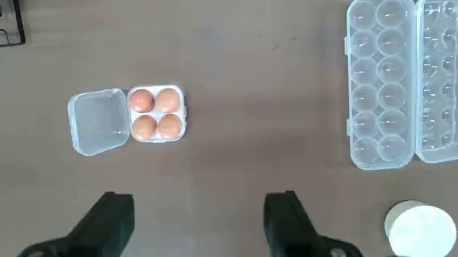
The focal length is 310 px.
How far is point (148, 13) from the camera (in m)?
0.557
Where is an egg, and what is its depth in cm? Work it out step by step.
Position in the image: (168, 98)
Edges: (155, 100), (179, 100)
Size in the image = 179 − 155 = 24 px
Real size ≈ 4.4 cm
Depth = focal length × real size / size in the image = 310 × 4.4 / 24 = 56.8 cm
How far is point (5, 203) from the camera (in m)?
0.627
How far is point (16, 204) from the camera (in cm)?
62.7
